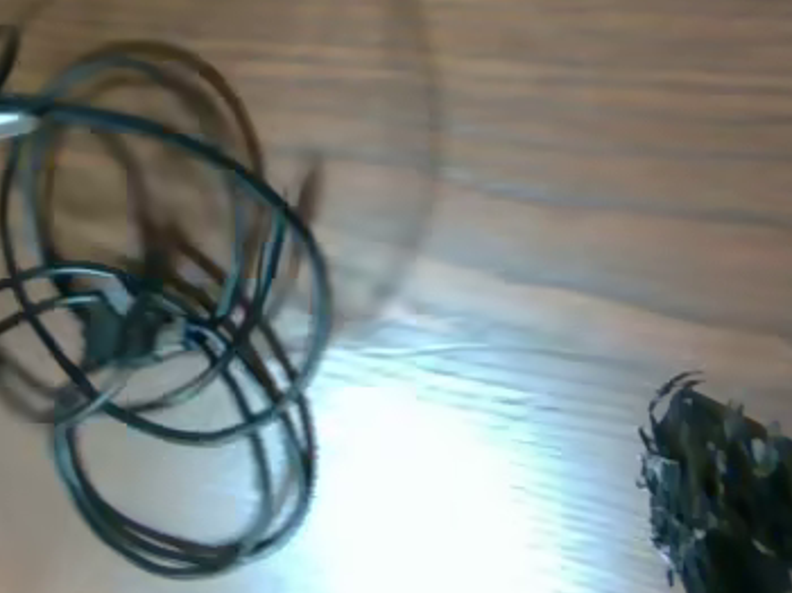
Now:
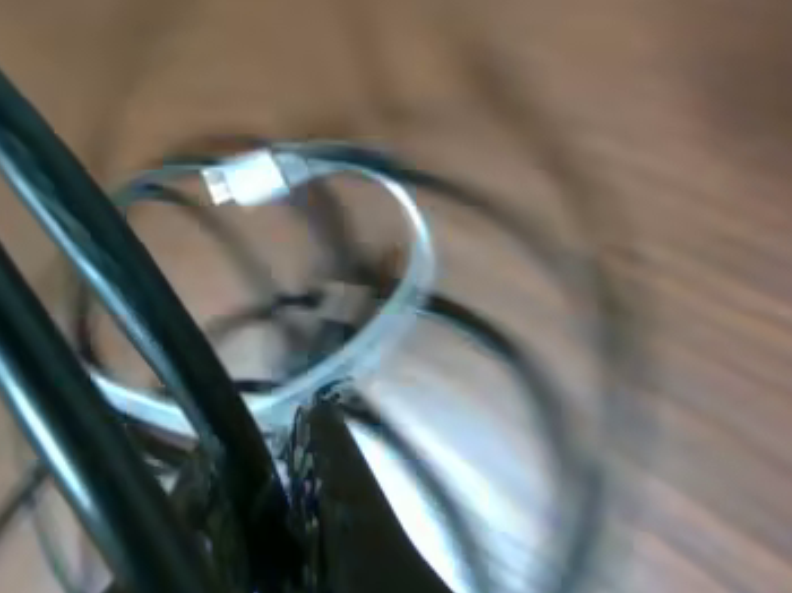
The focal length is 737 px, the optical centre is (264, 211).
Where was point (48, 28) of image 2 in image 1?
out of view
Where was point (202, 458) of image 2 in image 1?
on the gripper
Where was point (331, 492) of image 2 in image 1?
on the gripper
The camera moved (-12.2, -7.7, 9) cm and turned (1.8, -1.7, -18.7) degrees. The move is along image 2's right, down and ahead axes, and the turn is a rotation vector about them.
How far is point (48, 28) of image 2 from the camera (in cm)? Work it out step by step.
In image 1: out of view, so can't triangulate
Estimated depth ≈ 29.7 cm
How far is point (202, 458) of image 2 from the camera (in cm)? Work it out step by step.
In image 1: it moves with the camera, so can't triangulate
Estimated depth ≈ 7.9 cm
